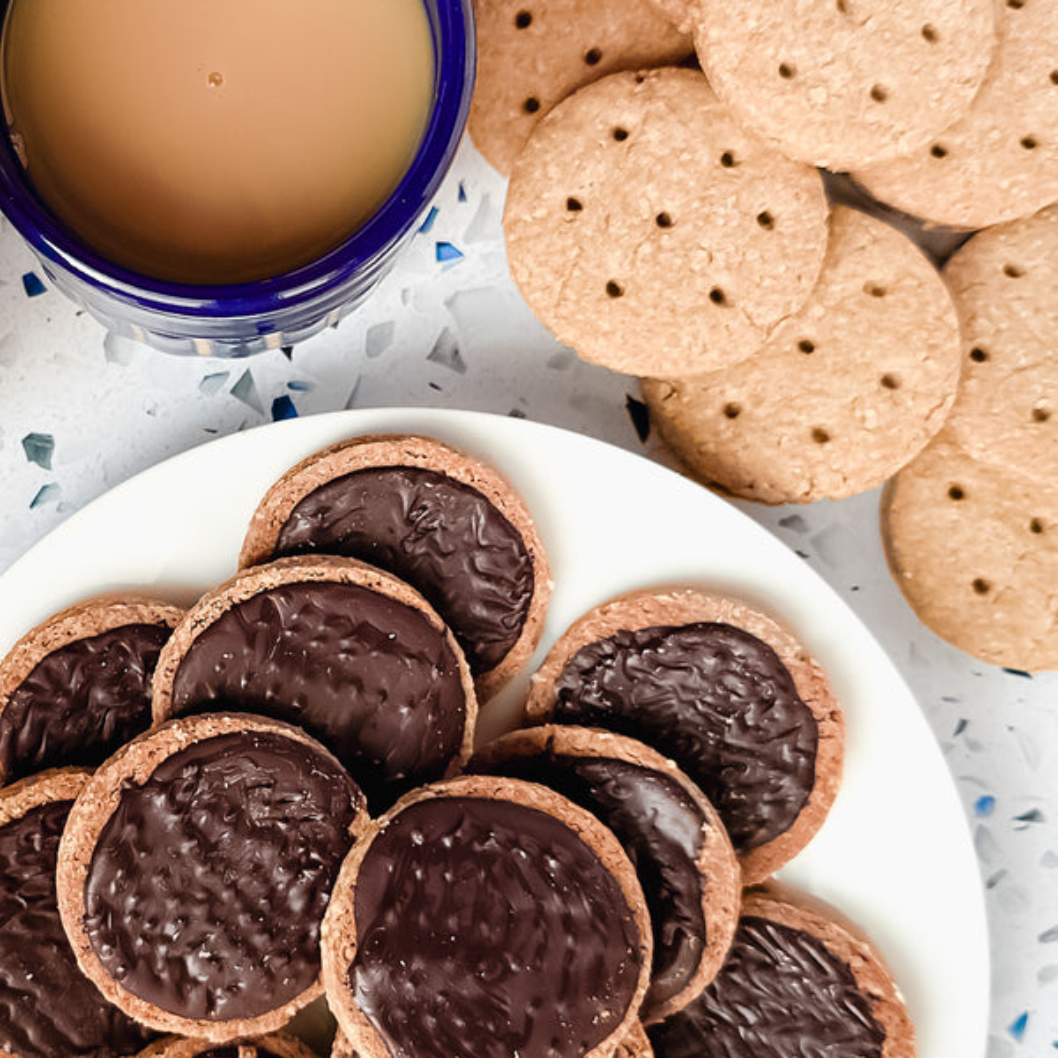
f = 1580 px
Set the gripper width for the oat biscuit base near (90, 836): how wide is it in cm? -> Around 6.3 cm.
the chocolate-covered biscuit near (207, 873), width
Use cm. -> Around 6.6 cm.
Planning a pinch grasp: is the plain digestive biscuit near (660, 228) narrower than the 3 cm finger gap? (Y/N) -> N.
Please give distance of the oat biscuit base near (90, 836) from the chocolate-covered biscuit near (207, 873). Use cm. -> Around 2.5 cm.
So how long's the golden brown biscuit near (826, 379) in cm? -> Around 6.9 cm.
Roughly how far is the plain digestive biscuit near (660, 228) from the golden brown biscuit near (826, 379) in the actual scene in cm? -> Around 5.1 cm.
